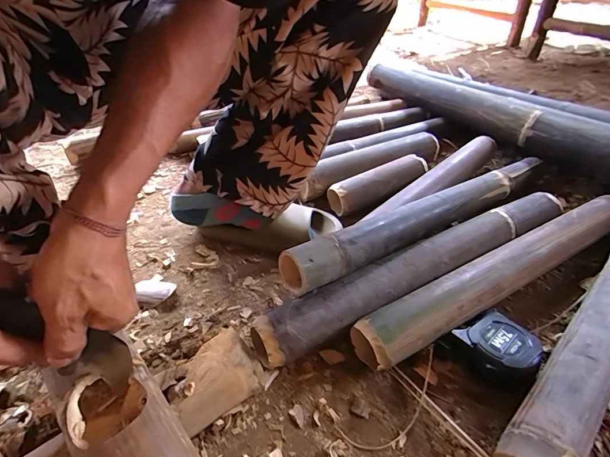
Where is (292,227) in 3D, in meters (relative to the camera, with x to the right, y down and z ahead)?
(-0.019, -0.002, 0.555)

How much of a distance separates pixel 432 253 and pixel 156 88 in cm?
38.7

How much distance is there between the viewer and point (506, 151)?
77.6 centimetres

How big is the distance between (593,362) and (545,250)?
0.183 m

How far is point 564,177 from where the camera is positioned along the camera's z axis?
0.732 metres

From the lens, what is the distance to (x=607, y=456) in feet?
1.123

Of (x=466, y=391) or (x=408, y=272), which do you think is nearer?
(x=466, y=391)

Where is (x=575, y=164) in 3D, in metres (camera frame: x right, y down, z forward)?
(0.531, -0.125, 0.696)

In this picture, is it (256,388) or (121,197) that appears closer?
(121,197)

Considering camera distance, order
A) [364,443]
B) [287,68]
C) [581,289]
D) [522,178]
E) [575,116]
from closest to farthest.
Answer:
[364,443], [287,68], [581,289], [522,178], [575,116]

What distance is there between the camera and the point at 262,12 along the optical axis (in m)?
0.393

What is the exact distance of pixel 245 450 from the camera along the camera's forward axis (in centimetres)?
34.2

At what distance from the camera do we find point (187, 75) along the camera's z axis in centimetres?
28.7

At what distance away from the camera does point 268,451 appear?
0.342m

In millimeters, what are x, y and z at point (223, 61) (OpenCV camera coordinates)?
(-69, -141, 306)

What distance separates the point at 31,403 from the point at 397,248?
0.446 m

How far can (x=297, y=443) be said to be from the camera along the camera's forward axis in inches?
13.84

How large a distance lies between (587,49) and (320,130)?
171.1cm

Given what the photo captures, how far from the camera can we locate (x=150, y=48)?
0.921ft

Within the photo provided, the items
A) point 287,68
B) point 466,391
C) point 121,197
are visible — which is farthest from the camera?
point 287,68

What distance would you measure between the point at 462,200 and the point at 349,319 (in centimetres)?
27.5

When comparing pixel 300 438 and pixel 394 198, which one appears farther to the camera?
pixel 394 198

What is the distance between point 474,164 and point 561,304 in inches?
11.89
